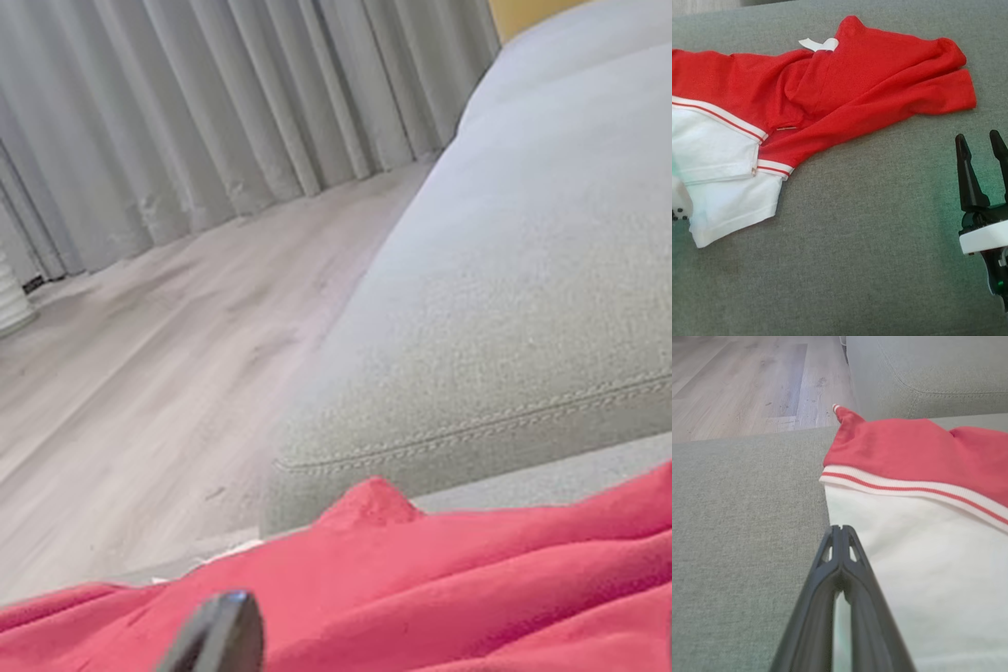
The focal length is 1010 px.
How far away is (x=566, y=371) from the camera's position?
21.33 inches

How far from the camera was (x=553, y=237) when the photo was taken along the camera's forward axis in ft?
2.31

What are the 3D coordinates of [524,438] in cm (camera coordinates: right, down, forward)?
(10.2, 5.5, 54.5)

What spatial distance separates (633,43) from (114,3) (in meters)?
2.48

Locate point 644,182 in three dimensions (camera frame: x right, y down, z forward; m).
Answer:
(0.227, -0.112, 0.760)

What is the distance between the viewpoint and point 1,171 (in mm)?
3976

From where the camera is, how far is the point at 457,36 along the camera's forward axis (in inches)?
137.19

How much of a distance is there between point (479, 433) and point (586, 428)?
5.9cm

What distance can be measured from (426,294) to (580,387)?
19.1cm

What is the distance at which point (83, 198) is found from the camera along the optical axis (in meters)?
3.94

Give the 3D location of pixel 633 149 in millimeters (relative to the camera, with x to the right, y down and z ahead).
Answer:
(249, -154, 867)

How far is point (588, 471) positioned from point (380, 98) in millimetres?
3348

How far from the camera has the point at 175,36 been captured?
3691mm

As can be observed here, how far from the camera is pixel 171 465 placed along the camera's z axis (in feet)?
5.54

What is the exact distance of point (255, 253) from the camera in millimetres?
3097

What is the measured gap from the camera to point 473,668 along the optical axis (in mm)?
218
